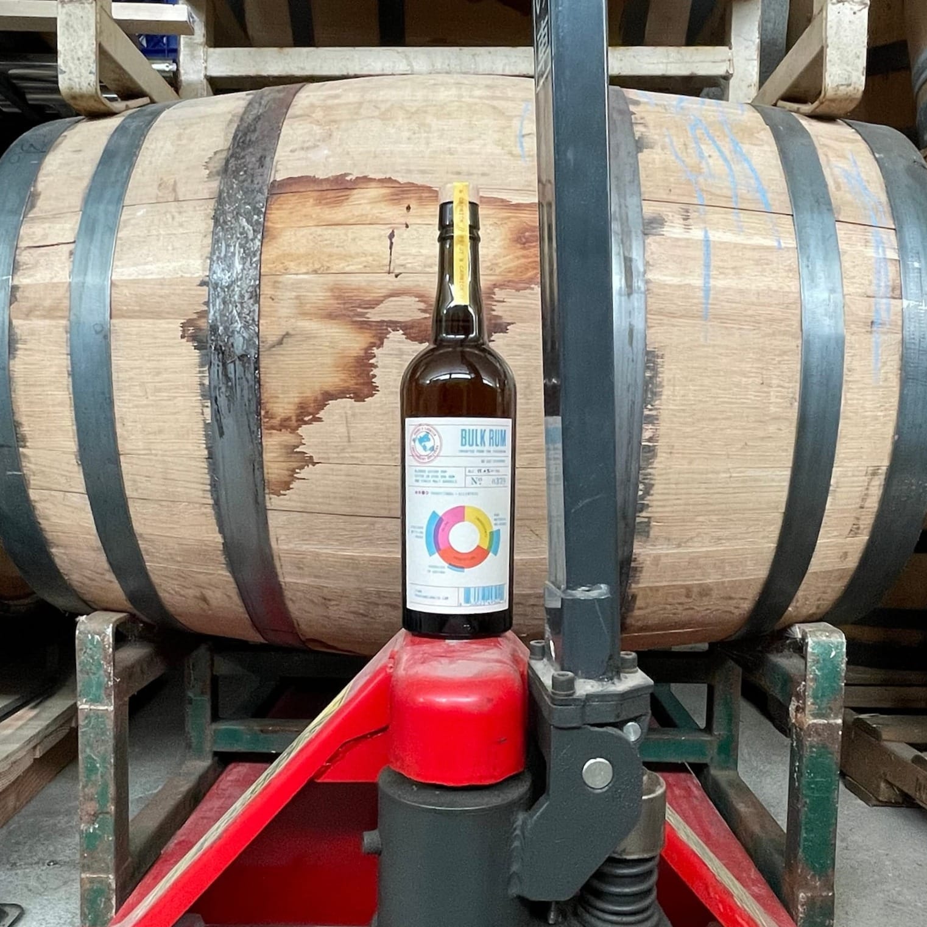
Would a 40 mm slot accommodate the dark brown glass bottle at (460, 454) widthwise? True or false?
false
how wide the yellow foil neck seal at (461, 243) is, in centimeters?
about 1.1 cm
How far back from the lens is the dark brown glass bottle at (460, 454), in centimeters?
about 82.1 cm
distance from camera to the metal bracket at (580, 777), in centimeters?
about 74.4 cm
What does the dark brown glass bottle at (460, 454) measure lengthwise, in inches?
about 13.6 in
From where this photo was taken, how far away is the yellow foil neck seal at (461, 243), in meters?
about 0.814 m
